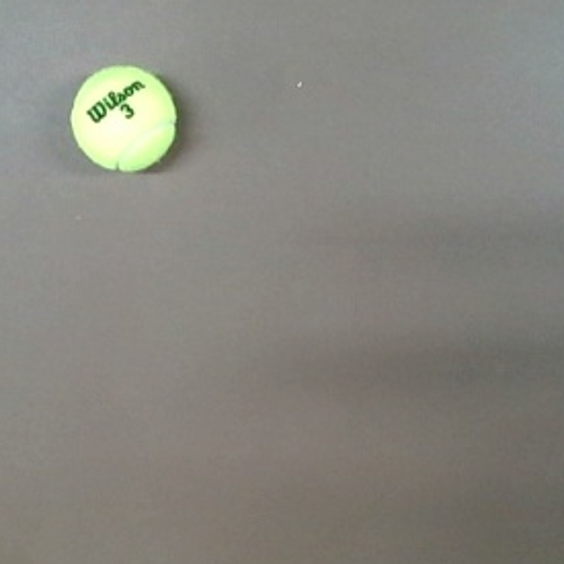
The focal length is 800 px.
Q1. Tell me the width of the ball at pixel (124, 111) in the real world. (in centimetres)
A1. 6.7 centimetres

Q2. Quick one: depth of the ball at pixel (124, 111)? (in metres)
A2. 0.500 metres

